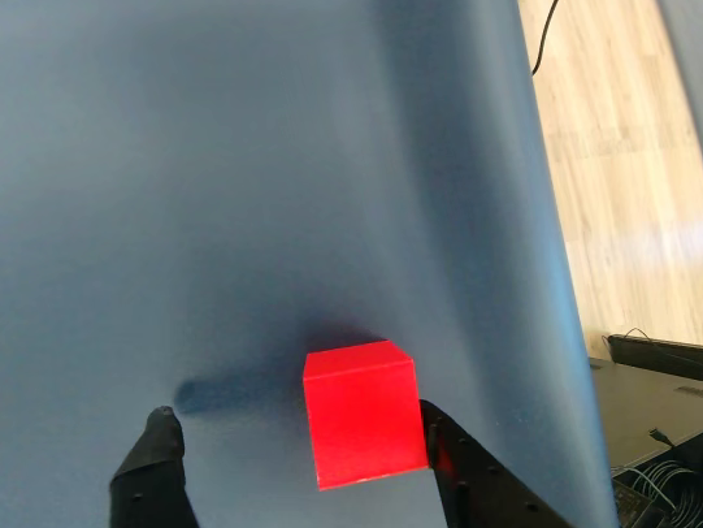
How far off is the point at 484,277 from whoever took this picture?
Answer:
15.1 cm from the camera.
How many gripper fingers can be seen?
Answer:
Two gripper fingers.
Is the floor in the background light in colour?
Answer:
Yes, the floor is a light wood colour.
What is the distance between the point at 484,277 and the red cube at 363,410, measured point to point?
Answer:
That's roughly 8.7 cm.
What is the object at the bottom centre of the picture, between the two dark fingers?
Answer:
A red cube.
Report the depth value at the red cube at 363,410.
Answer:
Maybe 10.1 cm.
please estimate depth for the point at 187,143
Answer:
I'd say 13.1 cm.
